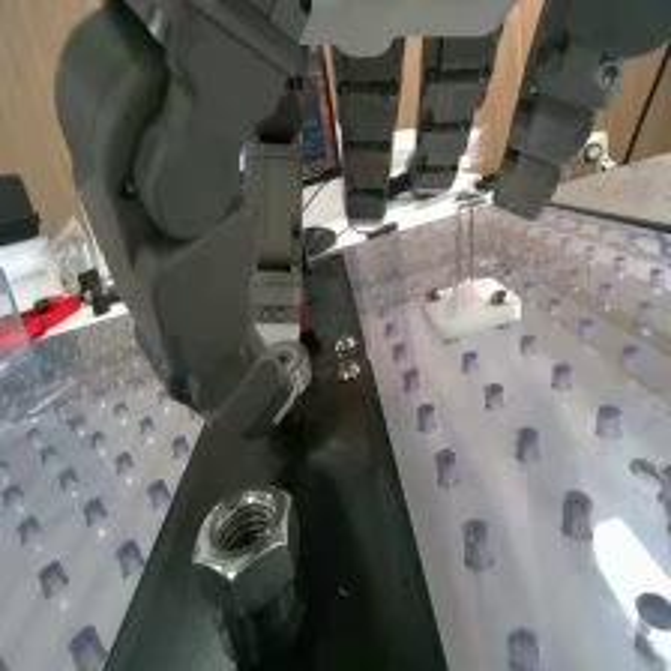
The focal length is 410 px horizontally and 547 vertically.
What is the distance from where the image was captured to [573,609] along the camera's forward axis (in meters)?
0.08

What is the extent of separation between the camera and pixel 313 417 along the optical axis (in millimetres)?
145

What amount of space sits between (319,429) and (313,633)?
2.41 inches

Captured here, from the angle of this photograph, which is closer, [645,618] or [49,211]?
[645,618]

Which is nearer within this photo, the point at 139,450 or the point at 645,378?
the point at 645,378

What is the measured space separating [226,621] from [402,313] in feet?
0.55

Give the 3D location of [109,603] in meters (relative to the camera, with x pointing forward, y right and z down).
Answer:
(0.111, -0.063, 0.055)

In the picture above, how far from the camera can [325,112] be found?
37.81 inches

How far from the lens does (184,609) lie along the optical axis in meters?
0.09

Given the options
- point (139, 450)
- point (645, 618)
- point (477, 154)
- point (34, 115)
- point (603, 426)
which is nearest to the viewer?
point (645, 618)

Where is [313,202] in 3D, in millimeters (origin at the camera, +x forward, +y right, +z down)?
(1141, -74, -276)

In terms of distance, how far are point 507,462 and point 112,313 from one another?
0.85 metres

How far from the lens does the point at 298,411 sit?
0.493 feet

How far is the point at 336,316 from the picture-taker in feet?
0.74

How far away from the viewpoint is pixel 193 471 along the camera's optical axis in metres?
0.13

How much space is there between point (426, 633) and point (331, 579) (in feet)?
0.07

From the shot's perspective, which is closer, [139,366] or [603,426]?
[603,426]

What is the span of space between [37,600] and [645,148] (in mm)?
3403

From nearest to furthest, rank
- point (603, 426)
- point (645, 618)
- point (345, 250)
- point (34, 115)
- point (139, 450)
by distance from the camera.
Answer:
point (645, 618) < point (603, 426) < point (139, 450) < point (345, 250) < point (34, 115)

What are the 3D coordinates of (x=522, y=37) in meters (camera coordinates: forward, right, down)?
(2.372, 1.066, -1.304)

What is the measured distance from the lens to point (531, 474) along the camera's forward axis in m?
0.11

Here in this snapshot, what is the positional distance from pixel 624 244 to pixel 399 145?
0.89 meters

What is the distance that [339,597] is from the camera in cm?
8.5
